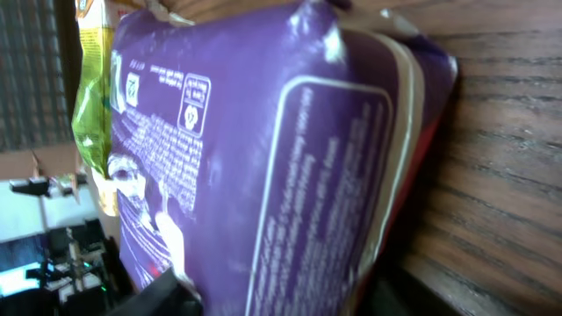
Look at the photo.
**Question:** Does the spot at pixel [45, 90] lie beyond 100cm of the camera?
**Answer:** No

**Question:** I want to know how far the spot at pixel [217, 68] is from the camera. Measure in centimeters. Number only.
**Answer:** 6.9

**Question:** What's the distance to the spot at pixel [283, 283] from the camera position? Measure in centimeters. Number only.
**Answer:** 6.2

**Question:** depth of the spot at pixel [174, 200]
Measure in centimeters. Number only.
**Answer:** 8.1

**Question:** Could you work out the distance between the spot at pixel [174, 200] and the spot at pixel [165, 188]? Measure in centimeters. Number only.
**Answer:** 0.6

